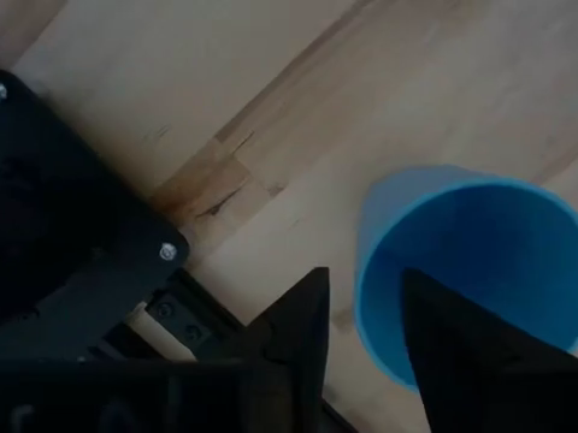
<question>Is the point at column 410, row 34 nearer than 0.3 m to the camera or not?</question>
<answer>Yes.</answer>
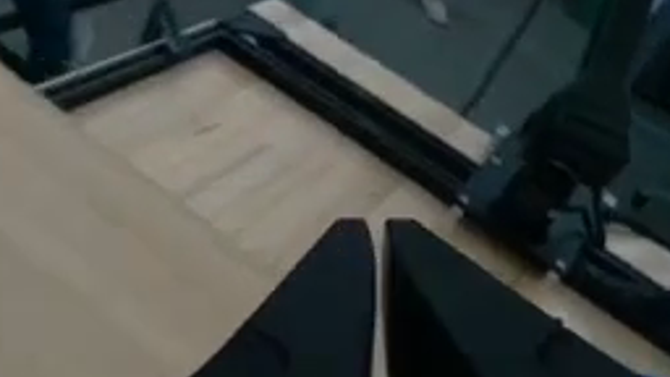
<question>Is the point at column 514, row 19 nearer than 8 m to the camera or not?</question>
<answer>Yes.</answer>
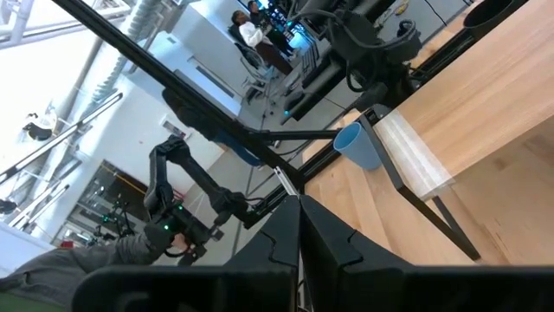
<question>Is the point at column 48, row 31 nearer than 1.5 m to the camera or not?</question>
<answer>No.</answer>
